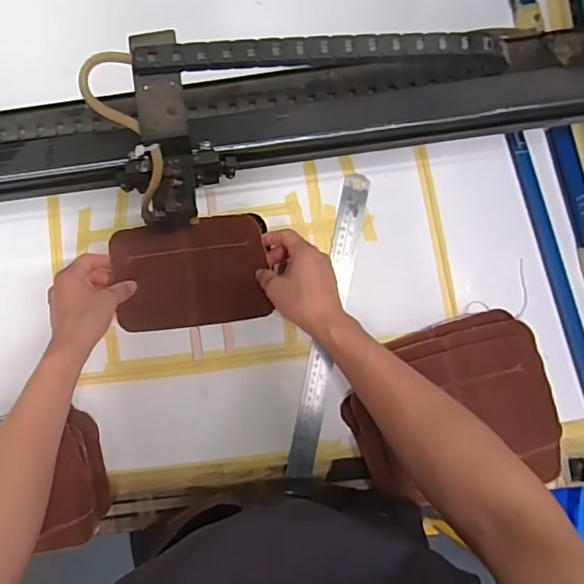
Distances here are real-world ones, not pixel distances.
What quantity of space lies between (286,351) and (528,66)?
394mm

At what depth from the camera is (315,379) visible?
24.79 inches

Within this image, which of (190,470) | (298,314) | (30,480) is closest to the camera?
(30,480)

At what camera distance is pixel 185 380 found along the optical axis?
61.2 centimetres

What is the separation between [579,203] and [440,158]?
0.531 ft

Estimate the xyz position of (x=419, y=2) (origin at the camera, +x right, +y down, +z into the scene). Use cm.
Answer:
(14.7, -35.6, 65.3)

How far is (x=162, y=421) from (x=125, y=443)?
0.171 ft

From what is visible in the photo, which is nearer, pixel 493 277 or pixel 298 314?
pixel 298 314

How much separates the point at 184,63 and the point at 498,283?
454 mm

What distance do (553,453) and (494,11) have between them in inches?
20.70

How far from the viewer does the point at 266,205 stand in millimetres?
635

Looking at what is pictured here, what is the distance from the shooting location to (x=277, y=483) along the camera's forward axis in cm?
61.3

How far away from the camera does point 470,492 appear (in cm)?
44.0

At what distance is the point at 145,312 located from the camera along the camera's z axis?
1.978 ft

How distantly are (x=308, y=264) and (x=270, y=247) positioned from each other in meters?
0.076

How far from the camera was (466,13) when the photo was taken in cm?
65.7

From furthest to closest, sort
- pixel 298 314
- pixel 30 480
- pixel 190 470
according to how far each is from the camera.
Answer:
pixel 190 470 > pixel 298 314 > pixel 30 480

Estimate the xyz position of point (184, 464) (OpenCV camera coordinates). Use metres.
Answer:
(-0.136, 0.209, 0.610)

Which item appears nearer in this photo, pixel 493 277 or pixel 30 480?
pixel 30 480

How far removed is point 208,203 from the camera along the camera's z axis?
24.53 inches

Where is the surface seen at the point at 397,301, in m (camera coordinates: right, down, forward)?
(0.117, 0.010, 0.644)

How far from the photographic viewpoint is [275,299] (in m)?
0.558

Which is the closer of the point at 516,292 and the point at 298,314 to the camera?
the point at 298,314
